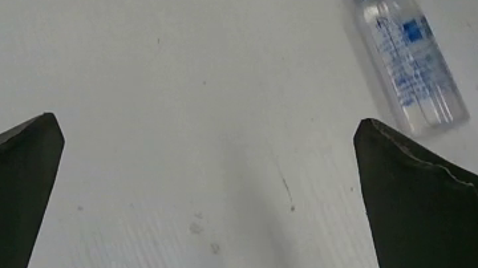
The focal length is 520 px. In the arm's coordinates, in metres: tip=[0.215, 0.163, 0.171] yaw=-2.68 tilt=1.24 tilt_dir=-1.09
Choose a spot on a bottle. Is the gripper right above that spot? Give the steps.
Bottle: at (409, 44)
Spot straight below the gripper: (228, 198)
Error right in the image: about 0.102 m
Error up in the image: about 0.082 m
Image right, in the arm's axes = (cos(yaw), sin(yaw)) = (cos(-2.68), sin(-2.68)) = (-0.895, -0.445)
Image up, in the arm's axes = (-sin(yaw), cos(yaw)) = (0.445, -0.895)
Move = error right * image right + error up * image up = 0.102 * (-0.895, -0.445) + 0.082 * (0.445, -0.895) = (-0.055, -0.119) m
Target = tip + move = (0.215, 0.163) + (-0.055, -0.119) = (0.160, 0.044) m
Distance to move = sqrt((-0.055)^2 + (-0.119)^2) = 0.131 m
Lined up (within 0.02 m)? 0.131 >= 0.02, so no
